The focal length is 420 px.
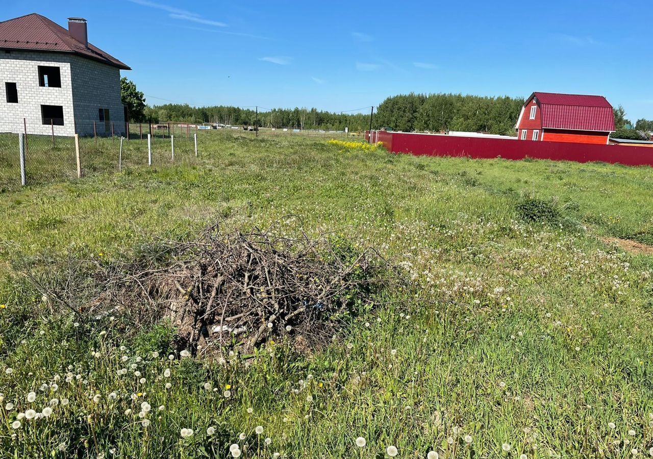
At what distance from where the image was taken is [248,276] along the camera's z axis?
3.89 meters

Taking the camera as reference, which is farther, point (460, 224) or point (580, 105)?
point (580, 105)

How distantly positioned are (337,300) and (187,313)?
4.73 ft

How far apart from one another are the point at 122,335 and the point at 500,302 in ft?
12.4

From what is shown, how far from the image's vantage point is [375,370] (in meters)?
3.29

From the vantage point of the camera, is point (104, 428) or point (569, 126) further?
point (569, 126)

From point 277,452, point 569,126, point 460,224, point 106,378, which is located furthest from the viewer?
point 569,126

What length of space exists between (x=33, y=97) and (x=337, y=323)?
108 feet

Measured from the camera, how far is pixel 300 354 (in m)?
3.54

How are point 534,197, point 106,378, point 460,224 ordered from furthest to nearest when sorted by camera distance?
point 534,197 > point 460,224 > point 106,378

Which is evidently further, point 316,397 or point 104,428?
point 316,397

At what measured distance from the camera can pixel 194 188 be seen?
1110 centimetres

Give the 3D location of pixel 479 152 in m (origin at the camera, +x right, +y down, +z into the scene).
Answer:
(10.17, -5.13, 28.12)

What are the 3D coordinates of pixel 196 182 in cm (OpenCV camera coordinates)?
(-368, -134, 1202)

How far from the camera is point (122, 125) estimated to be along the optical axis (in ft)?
113

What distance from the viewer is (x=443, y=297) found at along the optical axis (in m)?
4.64

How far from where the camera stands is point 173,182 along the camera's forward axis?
11969 mm

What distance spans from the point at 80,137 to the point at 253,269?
28957 millimetres

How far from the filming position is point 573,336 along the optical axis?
12.9ft

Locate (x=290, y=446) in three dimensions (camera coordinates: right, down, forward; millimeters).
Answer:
(-216, 1303, 2545)

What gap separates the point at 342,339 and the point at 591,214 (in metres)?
8.83

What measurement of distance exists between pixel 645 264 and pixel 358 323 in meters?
5.17

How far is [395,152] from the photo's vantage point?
2983 centimetres
